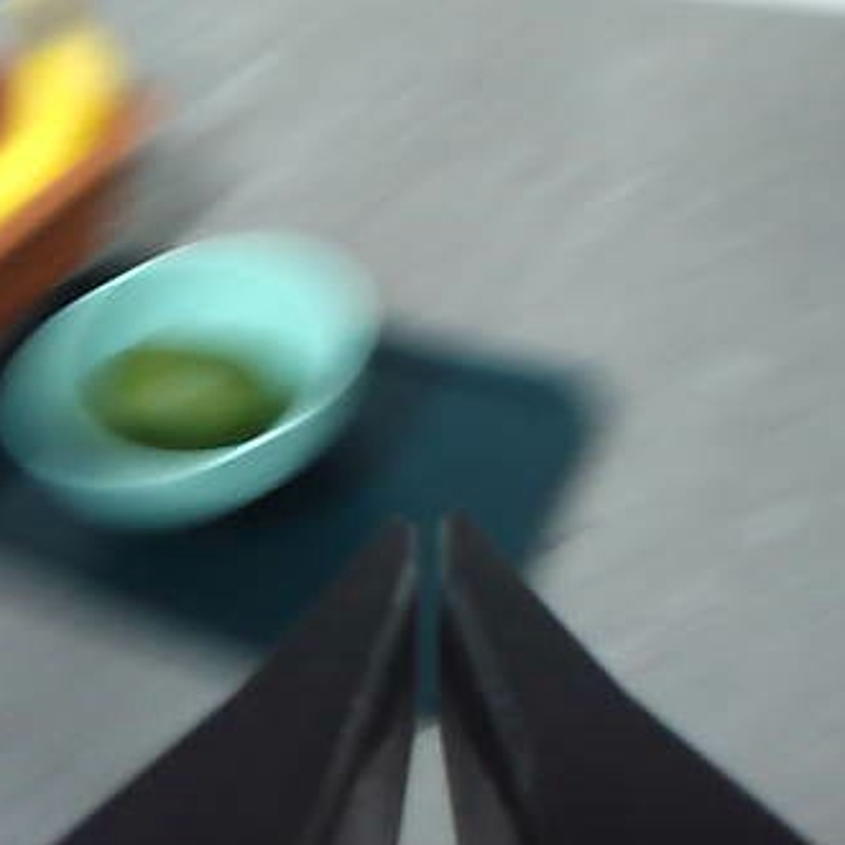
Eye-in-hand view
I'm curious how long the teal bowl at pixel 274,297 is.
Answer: 16.9 centimetres
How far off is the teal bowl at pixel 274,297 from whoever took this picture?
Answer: 47.7 centimetres
